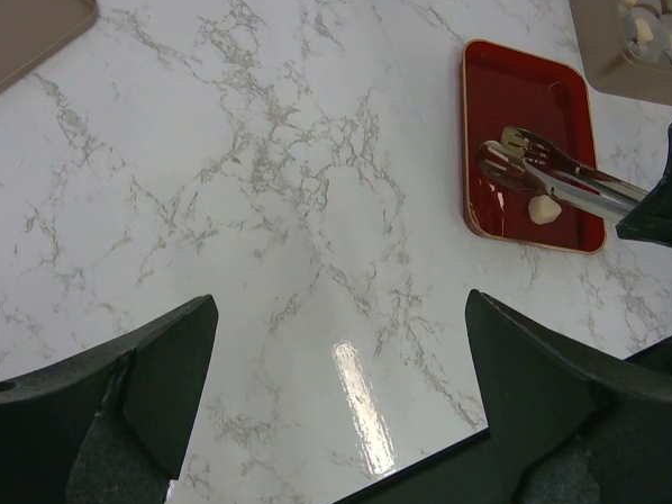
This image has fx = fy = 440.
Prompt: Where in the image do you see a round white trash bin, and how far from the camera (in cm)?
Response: No round white trash bin visible.

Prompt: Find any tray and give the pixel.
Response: column 528, row 86

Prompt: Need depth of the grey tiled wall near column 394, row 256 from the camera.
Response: No grey tiled wall visible.

